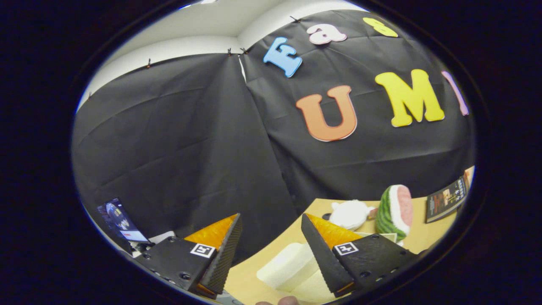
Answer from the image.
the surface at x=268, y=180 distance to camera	91.4 centimetres
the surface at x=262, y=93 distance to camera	86.3 centimetres
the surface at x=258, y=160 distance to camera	88.7 centimetres
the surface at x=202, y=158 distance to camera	70.1 centimetres
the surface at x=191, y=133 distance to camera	66.5 centimetres
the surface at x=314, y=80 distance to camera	64.7 centimetres
